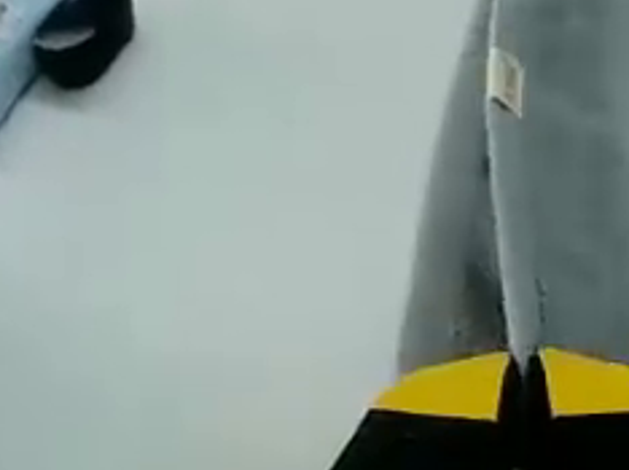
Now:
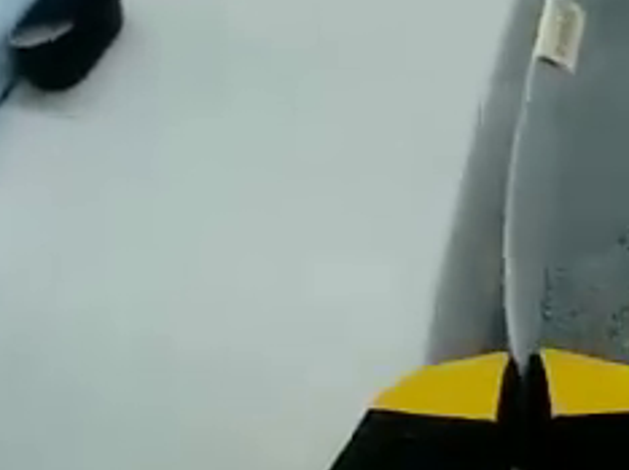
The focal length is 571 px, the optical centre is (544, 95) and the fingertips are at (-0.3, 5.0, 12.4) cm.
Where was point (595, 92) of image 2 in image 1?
[540, 130]
